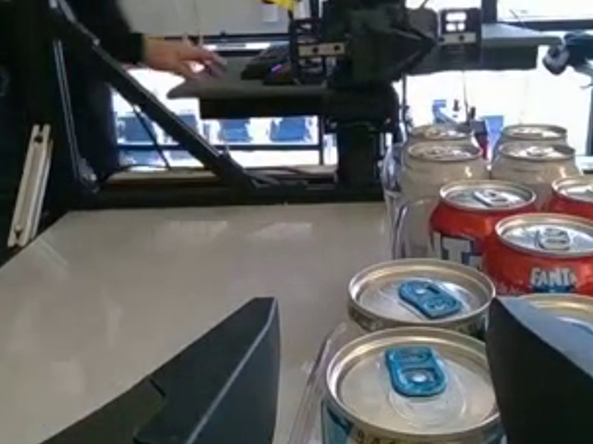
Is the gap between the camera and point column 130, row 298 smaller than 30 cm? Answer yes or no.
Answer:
No
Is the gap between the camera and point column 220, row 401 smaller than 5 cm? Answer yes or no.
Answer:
No
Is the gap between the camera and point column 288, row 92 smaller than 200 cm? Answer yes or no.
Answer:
Yes
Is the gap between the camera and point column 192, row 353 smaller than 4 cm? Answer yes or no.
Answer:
No
